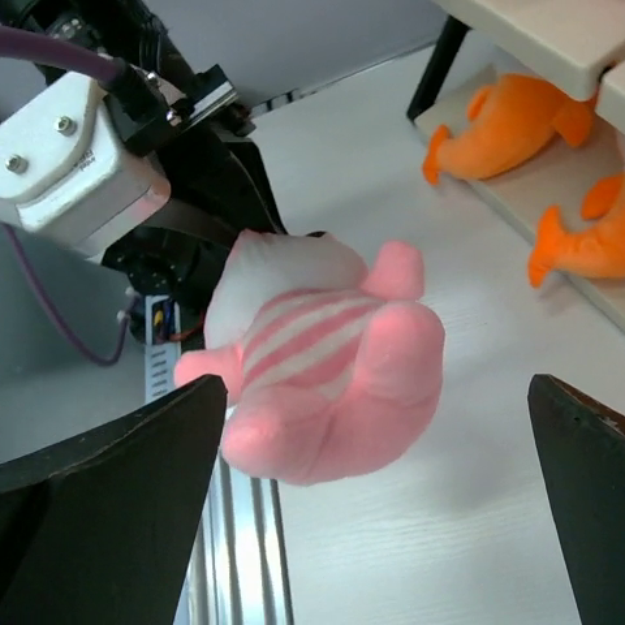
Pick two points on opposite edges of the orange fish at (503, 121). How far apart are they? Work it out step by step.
True size ≈ 7.3 cm
Endpoints: (490, 84), (518, 164)
Size in pixels = √((518 - 490)² + (164 - 84)²) = 85 px
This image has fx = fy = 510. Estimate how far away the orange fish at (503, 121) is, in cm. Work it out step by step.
Depth = focal length × true size / size in pixels = 510 × 7.3 / 85 = 43.8 cm
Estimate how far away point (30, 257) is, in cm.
65.7
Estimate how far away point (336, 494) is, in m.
0.436
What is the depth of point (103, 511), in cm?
8.4
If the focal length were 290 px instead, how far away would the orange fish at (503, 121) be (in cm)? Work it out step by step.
Depth = focal length × true size / size in pixels = 290 × 7.3 / 85 = 24.9 cm
